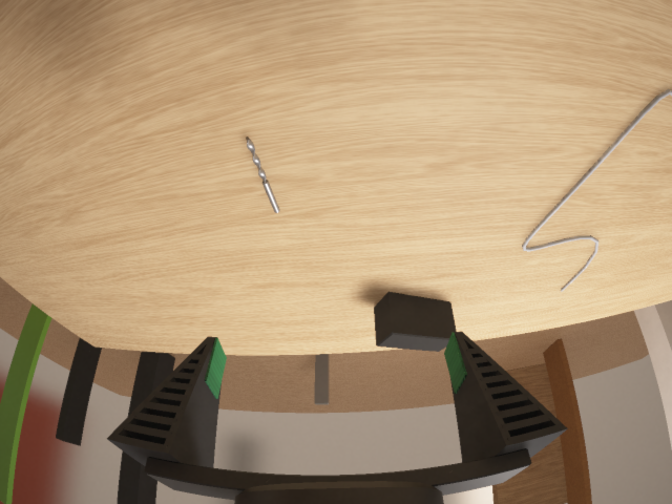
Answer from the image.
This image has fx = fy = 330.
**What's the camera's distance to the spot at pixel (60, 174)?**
Around 0.192 m.

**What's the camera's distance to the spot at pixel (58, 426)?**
Around 1.632 m.

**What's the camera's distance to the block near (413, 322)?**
Around 0.308 m.

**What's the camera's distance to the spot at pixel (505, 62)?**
Around 0.139 m.

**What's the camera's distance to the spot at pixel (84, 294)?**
Around 0.345 m.

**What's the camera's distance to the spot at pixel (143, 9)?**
Around 0.113 m.

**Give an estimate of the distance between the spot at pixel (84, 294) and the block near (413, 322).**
About 0.406 m, straight-line.

